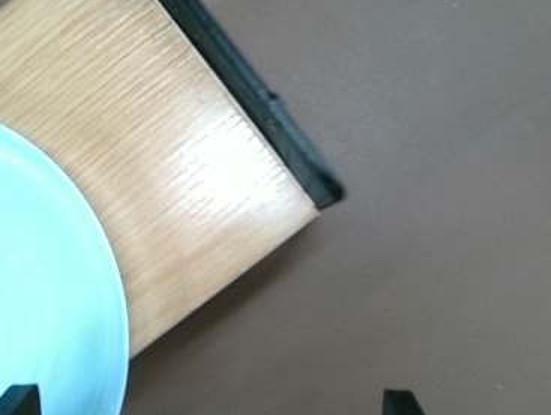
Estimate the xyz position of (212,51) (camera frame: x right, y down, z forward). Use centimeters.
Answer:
(-2.5, -6.2, 22.8)

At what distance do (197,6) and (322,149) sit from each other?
192mm

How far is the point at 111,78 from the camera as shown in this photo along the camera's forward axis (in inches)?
9.40

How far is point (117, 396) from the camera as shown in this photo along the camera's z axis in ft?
0.705

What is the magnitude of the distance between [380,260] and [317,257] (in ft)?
0.138

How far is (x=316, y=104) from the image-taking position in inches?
15.62

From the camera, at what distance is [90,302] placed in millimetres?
227

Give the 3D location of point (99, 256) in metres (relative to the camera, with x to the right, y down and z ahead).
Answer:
(-0.069, 0.019, 0.227)

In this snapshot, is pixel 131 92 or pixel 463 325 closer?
pixel 131 92

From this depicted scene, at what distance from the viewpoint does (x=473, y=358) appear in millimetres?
391

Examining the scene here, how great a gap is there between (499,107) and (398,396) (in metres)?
0.299

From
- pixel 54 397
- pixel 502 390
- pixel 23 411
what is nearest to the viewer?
pixel 23 411

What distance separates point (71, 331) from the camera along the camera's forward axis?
230 mm

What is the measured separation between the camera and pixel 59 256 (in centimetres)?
23.2

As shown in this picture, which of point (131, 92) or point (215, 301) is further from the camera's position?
point (215, 301)

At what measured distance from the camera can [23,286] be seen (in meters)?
0.235

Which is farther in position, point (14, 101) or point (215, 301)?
point (215, 301)

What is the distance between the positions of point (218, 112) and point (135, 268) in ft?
0.238

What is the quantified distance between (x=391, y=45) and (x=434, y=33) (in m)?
0.030

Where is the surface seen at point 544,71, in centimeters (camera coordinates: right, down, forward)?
(18.0, -9.1, 39.1)

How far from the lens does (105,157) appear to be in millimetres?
239

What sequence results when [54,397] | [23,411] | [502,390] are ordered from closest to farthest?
[23,411]
[54,397]
[502,390]

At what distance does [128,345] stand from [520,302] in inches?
10.91
